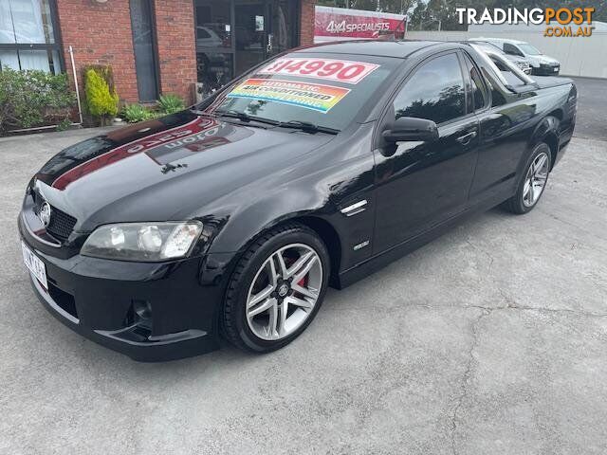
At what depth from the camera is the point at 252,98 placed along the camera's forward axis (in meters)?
3.42

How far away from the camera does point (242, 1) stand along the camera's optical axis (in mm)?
10836

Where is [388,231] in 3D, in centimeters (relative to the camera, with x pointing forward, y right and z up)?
(309, 54, -3)

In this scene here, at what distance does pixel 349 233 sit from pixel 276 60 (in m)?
1.73

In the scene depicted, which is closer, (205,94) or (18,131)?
(18,131)

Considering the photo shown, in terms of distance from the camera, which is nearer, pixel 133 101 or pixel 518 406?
pixel 518 406

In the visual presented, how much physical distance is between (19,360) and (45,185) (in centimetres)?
94

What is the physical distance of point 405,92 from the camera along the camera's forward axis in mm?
3123

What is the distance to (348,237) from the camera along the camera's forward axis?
2.81 metres

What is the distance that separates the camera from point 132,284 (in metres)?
2.14

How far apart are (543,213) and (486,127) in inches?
69.1

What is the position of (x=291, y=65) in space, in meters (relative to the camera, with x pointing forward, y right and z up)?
(3.54, -0.09, 1.18)

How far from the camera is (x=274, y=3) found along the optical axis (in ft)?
36.7

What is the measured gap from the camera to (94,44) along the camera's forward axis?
795 cm

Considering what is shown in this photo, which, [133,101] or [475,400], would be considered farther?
[133,101]

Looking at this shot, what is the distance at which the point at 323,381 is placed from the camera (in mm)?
2500

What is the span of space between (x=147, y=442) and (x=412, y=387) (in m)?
1.30

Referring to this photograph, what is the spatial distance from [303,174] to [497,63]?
8.70ft

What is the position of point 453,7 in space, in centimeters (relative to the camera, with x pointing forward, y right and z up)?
(4641, 1438, 2109)

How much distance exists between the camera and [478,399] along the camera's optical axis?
7.95 ft

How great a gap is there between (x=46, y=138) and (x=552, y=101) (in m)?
6.59

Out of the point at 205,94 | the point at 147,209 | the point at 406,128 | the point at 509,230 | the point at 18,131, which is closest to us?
the point at 147,209

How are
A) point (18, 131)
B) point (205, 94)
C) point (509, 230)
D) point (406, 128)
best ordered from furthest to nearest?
point (205, 94), point (18, 131), point (509, 230), point (406, 128)
